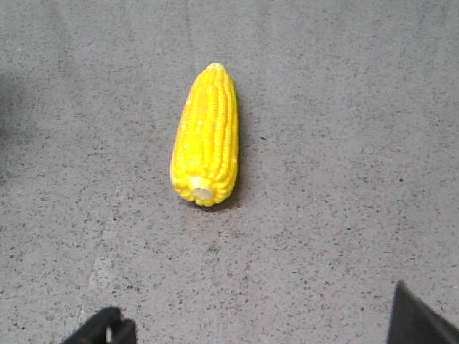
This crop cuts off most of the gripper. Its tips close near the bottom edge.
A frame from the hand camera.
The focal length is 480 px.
Operator: From fingertips to the corn, what's the distance, in millimeters? Roughly is fine.
Robot: 250 mm.
